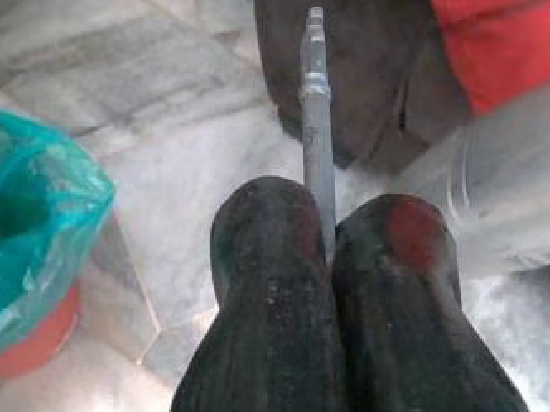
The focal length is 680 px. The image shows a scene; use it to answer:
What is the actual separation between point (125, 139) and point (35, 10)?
0.284 m

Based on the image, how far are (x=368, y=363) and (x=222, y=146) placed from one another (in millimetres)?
922

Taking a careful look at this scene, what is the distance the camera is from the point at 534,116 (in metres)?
0.345

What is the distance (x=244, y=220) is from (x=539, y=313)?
89.7cm

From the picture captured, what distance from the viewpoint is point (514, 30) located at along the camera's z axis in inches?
19.62

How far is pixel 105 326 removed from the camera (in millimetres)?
855

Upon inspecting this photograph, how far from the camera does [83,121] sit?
38.47 inches

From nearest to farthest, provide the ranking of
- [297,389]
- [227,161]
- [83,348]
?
[297,389]
[83,348]
[227,161]

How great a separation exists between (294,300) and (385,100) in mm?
696

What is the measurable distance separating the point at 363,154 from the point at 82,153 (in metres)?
0.378

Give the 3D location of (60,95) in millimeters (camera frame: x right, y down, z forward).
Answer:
(-323, -166, 992)

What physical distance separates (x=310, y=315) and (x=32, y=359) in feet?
2.638

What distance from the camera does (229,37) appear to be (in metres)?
1.064

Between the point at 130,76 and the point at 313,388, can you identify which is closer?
the point at 313,388

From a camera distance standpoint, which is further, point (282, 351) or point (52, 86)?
point (52, 86)

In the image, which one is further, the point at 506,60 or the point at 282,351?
the point at 506,60

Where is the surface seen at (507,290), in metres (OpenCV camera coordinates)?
(0.319, 0.117, 0.909)

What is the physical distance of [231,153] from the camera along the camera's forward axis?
975 millimetres

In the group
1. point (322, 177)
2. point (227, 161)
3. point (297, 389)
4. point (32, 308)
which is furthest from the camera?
point (227, 161)

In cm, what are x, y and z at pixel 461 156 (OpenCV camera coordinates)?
(10.8, -2.8, 38.5)

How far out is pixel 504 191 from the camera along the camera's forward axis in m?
0.353

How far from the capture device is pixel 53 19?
105.1 cm

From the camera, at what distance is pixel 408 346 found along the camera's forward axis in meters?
0.065
